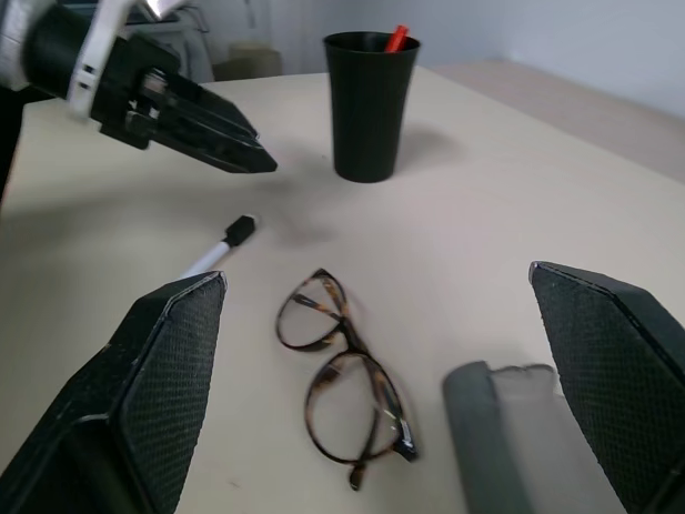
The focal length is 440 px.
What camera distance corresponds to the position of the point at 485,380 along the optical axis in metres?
0.209

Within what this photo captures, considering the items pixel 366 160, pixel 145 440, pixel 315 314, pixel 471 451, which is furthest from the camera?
pixel 366 160

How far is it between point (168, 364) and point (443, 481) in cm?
16.3

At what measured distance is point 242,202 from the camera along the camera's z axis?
1.224 ft

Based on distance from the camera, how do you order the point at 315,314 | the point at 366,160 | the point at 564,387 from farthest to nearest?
the point at 366,160
the point at 315,314
the point at 564,387

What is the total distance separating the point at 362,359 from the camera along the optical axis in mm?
243

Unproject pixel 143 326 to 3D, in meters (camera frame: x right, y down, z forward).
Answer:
(-0.032, 0.011, 0.069)

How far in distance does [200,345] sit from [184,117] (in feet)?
0.686

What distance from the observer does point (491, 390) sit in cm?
20.6

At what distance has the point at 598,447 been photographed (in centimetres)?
7.7

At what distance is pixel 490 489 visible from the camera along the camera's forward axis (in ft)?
0.583

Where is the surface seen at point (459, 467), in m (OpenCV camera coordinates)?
(0.052, 0.094, 0.195)

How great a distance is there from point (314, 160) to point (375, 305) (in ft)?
0.707

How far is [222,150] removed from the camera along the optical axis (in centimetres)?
27.4

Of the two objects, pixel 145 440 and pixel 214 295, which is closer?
pixel 145 440

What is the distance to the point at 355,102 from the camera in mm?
354

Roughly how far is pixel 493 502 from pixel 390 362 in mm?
86

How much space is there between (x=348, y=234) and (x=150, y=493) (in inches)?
11.13

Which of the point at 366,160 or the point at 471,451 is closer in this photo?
the point at 471,451

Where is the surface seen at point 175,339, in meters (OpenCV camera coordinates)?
(-0.028, 0.014, 0.073)

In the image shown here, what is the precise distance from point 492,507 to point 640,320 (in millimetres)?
138

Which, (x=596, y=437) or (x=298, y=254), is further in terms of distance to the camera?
(x=298, y=254)

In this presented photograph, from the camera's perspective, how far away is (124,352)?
0.064 meters
